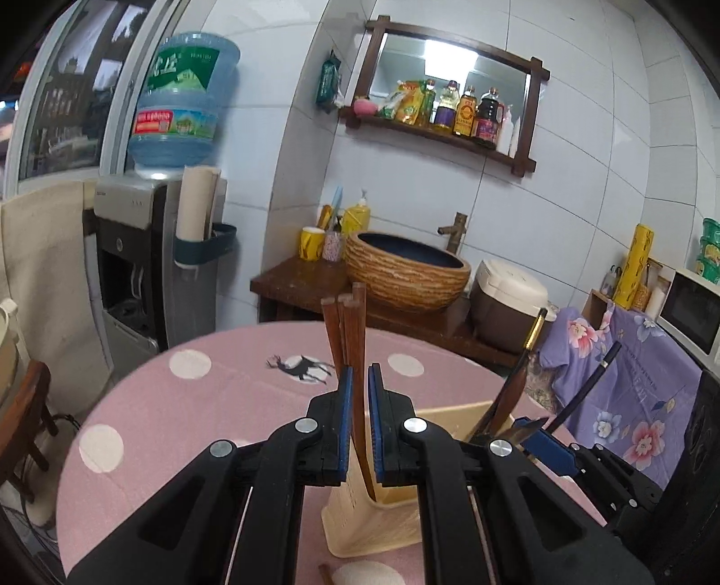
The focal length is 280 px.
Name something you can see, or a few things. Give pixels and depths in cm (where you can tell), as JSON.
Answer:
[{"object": "purple floral cloth", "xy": [631, 387]}, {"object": "water dispenser", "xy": [152, 252]}, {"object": "brown chopstick", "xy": [358, 342], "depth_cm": 12.5}]

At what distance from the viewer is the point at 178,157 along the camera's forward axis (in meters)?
0.51

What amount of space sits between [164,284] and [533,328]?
2.387 ft

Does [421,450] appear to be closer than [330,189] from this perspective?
Yes

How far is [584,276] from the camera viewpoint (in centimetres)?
93.1

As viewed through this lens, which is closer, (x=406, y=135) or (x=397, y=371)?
(x=397, y=371)

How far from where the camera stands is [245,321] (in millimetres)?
839

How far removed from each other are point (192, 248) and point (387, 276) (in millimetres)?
471

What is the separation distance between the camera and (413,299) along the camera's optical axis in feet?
2.26

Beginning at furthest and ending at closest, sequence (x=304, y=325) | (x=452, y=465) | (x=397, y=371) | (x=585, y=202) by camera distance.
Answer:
(x=585, y=202), (x=304, y=325), (x=397, y=371), (x=452, y=465)

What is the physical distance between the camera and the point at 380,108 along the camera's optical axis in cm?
80.3

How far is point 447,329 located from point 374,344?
0.783 ft

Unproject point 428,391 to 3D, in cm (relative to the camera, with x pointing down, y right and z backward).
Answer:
(15.3, 11.7, -44.7)

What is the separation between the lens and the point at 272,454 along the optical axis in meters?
0.06

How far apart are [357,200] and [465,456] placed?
105.2 centimetres

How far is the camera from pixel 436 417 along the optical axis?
19.2cm

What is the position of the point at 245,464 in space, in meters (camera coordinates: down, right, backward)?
(0.046, -0.033, -0.064)

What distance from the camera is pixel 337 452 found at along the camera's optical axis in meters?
0.07
